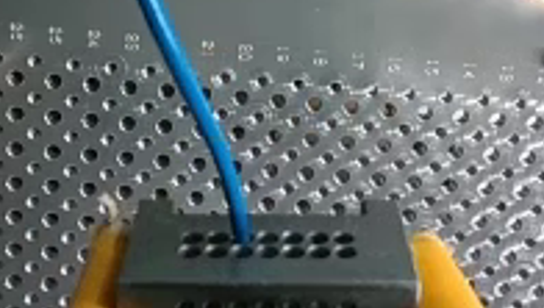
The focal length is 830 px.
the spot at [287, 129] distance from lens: 17.9 inches.
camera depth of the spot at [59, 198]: 18.2 inches.
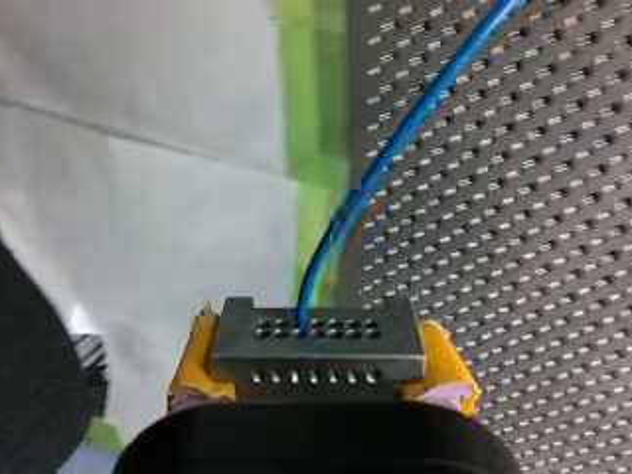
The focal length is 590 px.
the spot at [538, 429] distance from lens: 19.7 inches.
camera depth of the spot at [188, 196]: 21.2 inches.
